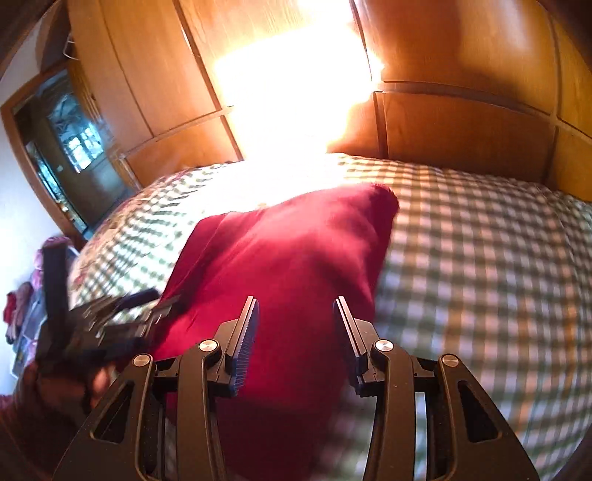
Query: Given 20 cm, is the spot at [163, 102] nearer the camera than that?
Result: No
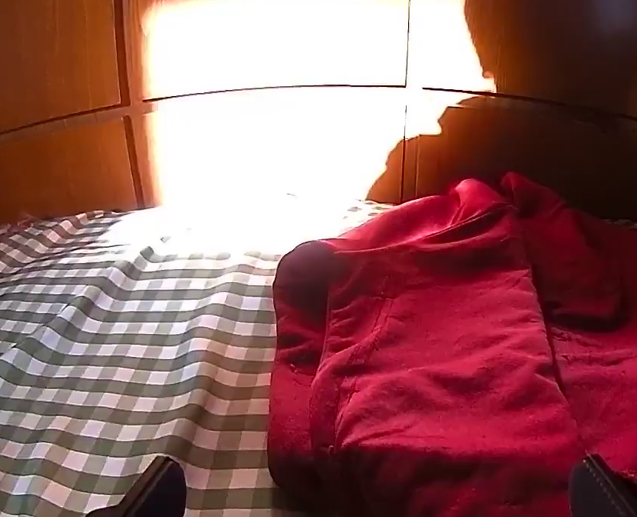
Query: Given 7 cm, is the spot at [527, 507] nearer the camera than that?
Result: No
